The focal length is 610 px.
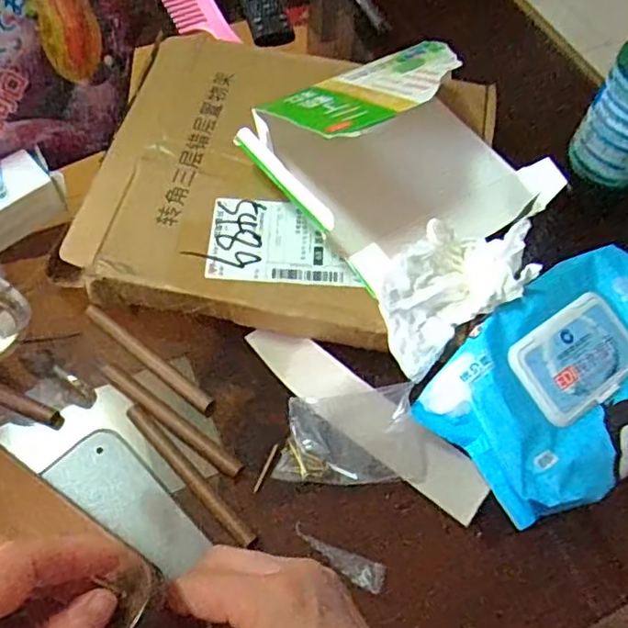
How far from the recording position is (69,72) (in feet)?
1.675

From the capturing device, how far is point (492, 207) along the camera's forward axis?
0.485 meters

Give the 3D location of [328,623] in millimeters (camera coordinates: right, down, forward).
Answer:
(6, 130, 254)

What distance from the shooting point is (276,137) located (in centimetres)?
53.1

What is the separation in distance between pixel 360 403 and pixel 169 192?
22.8cm

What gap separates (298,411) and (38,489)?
16.6 cm

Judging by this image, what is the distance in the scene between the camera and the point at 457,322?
1.407 feet

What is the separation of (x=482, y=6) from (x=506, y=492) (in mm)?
606

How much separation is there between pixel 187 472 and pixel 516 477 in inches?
8.53

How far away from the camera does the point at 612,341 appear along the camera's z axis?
42.4 centimetres

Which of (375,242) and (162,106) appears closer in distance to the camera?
(375,242)

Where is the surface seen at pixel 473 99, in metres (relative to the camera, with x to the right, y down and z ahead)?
(0.145, -0.196, 0.552)

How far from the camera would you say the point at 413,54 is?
1.694 ft

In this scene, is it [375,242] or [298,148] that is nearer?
[375,242]

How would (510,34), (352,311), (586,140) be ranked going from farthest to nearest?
(510,34)
(586,140)
(352,311)

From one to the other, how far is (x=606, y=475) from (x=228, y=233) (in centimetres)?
31.5

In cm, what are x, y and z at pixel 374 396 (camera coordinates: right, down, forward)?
(4.2, 5.8, 42.6)

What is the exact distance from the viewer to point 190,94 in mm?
548

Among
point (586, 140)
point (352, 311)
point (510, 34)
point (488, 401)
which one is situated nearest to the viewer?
point (488, 401)

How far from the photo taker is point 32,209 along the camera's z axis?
50.3 centimetres

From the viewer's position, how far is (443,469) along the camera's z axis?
42.1cm

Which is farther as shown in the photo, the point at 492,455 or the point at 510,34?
the point at 510,34
